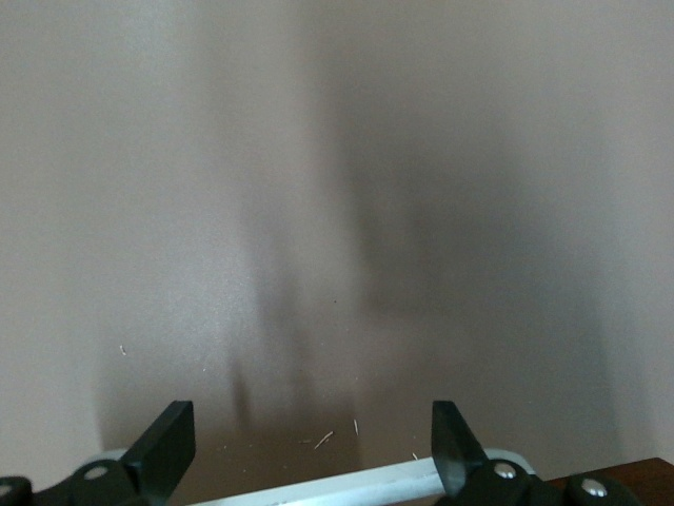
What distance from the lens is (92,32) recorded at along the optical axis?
272mm

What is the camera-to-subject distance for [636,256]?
0.30 meters

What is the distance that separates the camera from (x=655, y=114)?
30.0 cm

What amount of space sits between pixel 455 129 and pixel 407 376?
0.586ft

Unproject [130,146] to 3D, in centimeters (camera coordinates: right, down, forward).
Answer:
(-14.2, -7.5, 27.3)

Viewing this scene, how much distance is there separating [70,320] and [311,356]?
0.533 ft

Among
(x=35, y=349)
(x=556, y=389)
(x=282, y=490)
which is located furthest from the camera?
(x=556, y=389)

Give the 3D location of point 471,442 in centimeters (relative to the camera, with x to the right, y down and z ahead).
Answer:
(3.8, 5.4, 11.9)

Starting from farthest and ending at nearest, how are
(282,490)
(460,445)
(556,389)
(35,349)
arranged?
(556,389), (35,349), (282,490), (460,445)

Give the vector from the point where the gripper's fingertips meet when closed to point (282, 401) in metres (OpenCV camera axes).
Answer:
(-0.029, 0.036, 0.115)

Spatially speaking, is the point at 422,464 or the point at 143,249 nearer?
the point at 422,464

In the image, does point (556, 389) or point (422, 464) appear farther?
point (556, 389)

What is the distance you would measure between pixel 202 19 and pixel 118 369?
0.801 ft

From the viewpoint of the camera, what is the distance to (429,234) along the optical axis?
28.8cm

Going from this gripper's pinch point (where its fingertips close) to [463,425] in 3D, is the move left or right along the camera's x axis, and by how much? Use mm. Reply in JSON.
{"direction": "right", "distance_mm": 50}

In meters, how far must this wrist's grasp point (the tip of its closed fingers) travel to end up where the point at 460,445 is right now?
0.07

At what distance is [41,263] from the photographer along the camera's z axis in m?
0.27

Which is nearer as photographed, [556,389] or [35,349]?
[35,349]

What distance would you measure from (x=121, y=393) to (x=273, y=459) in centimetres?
11.1

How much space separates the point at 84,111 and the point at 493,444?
1.196ft

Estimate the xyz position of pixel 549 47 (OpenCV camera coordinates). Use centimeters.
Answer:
(15.3, -15.3, 29.5)

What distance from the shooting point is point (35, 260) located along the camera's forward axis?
0.880 ft

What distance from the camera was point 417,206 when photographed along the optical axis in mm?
288

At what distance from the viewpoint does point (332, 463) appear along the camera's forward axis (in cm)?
28.1

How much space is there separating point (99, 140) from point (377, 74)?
0.20m

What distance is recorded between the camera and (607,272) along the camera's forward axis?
0.977 ft

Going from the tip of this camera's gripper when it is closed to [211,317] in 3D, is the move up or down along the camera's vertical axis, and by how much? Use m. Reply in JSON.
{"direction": "up", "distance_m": 0.021}
